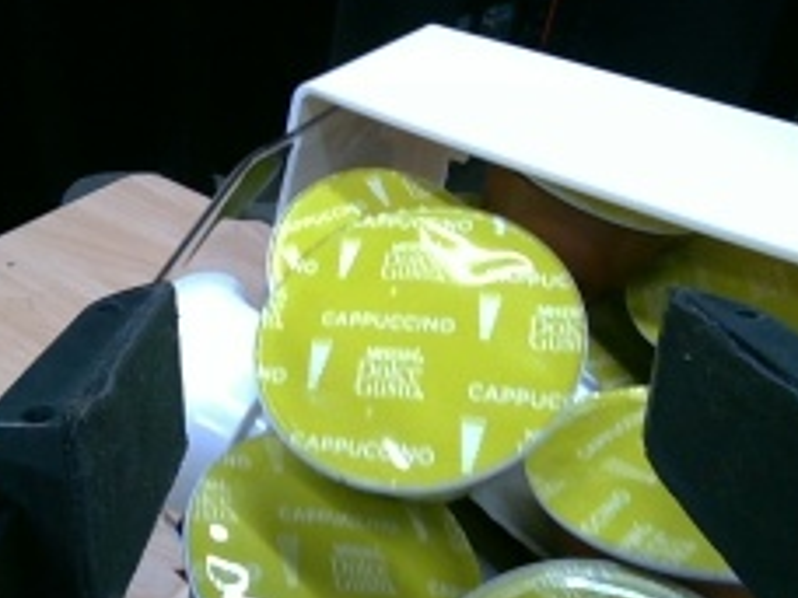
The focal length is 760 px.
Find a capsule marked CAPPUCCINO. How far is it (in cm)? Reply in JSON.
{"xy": [418, 323], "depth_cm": 12.2}
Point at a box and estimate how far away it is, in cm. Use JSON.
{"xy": [698, 155], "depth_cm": 16.1}
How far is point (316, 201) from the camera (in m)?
0.17
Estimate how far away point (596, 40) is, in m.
1.71
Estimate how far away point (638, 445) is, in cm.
12.6
